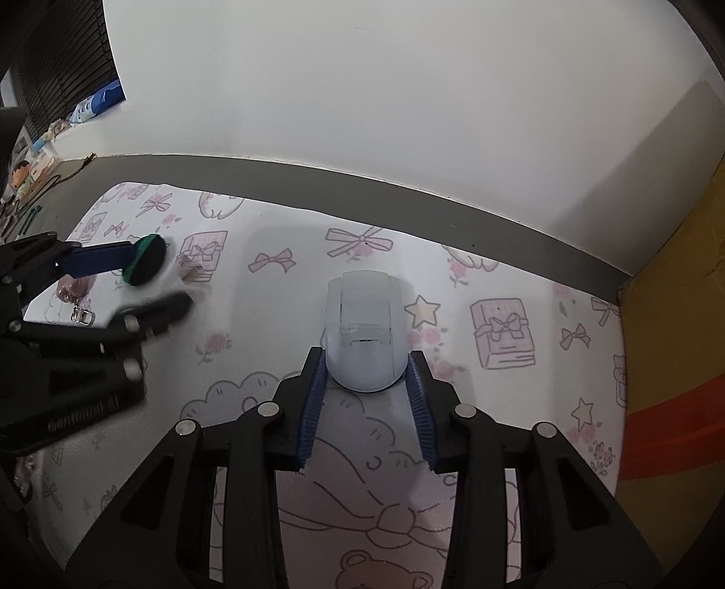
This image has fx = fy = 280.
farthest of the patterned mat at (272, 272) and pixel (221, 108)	pixel (221, 108)
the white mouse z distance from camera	12 cm
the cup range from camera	can't see any cup
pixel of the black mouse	no black mouse visible
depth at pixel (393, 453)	11 cm
